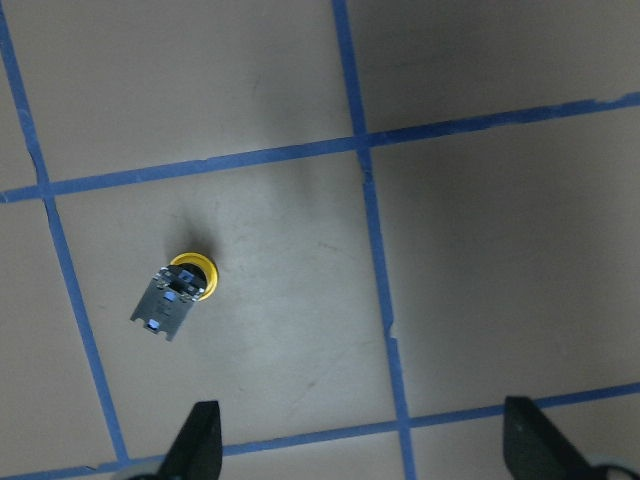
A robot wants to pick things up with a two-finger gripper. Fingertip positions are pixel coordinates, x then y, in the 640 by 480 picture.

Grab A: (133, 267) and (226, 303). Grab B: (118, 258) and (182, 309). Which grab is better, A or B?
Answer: A

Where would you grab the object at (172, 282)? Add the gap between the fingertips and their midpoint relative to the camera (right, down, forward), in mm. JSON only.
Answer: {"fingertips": [[144, 266], [207, 318]], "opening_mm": 56, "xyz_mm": [-102, 35, 323]}

